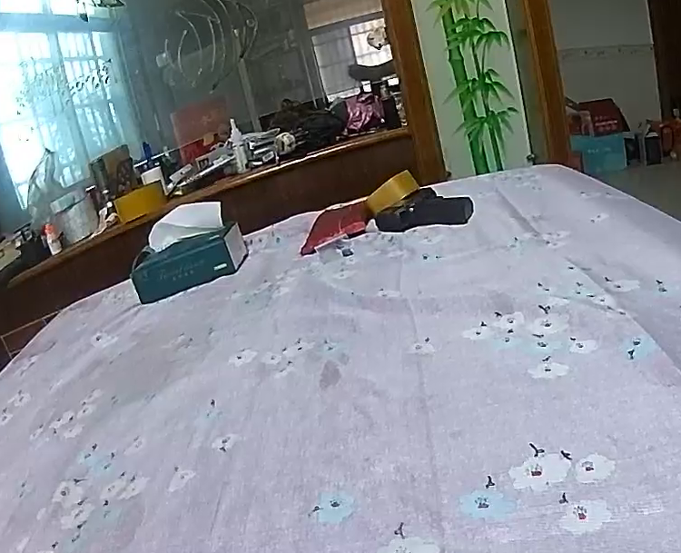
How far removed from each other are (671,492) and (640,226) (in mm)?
348

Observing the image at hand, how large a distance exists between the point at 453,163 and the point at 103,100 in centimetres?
84.0

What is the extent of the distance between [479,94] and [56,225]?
0.965 m

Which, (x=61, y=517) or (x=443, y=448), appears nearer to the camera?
(x=443, y=448)

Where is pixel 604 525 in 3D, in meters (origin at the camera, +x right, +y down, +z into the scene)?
(0.098, 0.092, 0.177)

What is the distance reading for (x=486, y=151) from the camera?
1.191m

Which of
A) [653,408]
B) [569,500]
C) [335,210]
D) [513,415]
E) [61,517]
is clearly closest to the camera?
[569,500]

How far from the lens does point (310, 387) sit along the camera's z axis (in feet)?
1.208

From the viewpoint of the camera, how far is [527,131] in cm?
116.7

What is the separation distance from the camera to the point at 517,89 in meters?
1.139

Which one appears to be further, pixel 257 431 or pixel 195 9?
pixel 195 9

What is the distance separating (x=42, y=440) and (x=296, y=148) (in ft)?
2.427

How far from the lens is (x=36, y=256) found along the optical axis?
1192 mm

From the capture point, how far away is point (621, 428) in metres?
0.226

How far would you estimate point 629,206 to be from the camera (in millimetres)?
536

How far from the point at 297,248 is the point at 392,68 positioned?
1.914ft

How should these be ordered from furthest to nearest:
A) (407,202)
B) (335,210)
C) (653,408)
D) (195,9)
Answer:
(195,9)
(335,210)
(407,202)
(653,408)

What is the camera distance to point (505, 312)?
37.9cm

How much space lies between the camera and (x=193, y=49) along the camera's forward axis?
117.1cm

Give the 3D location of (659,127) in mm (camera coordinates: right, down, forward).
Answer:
(2424, -1338, 3886)

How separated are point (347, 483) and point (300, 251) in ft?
1.536

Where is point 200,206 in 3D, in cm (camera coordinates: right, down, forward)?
(-19.2, -10.0, 74.3)

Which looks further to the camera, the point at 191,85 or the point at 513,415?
the point at 191,85
